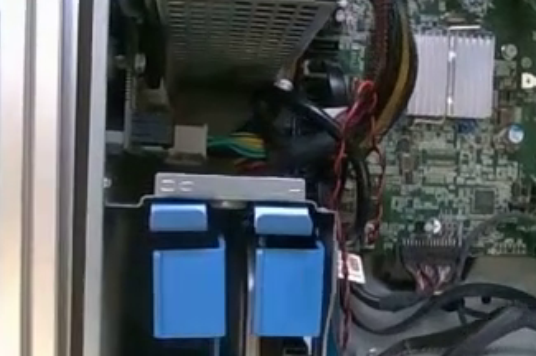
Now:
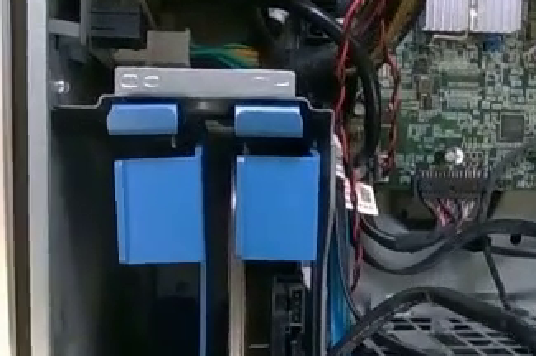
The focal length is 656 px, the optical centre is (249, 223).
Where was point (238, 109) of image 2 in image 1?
[257, 210]
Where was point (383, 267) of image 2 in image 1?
[370, 329]
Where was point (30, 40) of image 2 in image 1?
[91, 155]
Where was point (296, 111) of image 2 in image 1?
[305, 212]
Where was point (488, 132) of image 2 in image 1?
[463, 205]
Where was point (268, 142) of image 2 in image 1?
[281, 238]
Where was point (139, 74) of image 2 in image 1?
[176, 180]
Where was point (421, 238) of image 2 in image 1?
[402, 299]
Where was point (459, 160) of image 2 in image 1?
[436, 230]
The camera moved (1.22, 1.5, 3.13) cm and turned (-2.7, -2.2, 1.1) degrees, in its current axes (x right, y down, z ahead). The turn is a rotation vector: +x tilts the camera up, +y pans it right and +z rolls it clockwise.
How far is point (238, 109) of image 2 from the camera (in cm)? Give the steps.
In image 1: (257, 210)
Lens distortion: small
Corrected for the turn = (257, 210) rotated by (2.7, 2.2, -1.1) degrees = (282, 179)
Shift in y = 179 - 109 = 70 px
Pixels from centre = 179 - 223 = -44 px
Depth = (focal length · move down - pixels from centre · move ahead) / shift = (656 · 1.5 - (-44) · 3.13) / 70 = (984 - (-137.72)) / 70 = 1121.72 / 70 = 16.0 cm
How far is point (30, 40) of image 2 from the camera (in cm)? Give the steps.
In image 1: (91, 155)
Lens distortion: small
Corrected for the turn = (91, 155) rotated by (2.7, 2.2, -1.1) degrees = (115, 127)
Shift in y = 127 - 40 = 87 px
Pixels from centre = 127 - 223 = -96 px
Depth = (focal length · move down - pixels from centre · move ahead) / shift = (656 · 1.5 - (-96) · 3.13) / 87 = (984 - (-300.48)) / 87 = 1284.48 / 87 = 14.8 cm
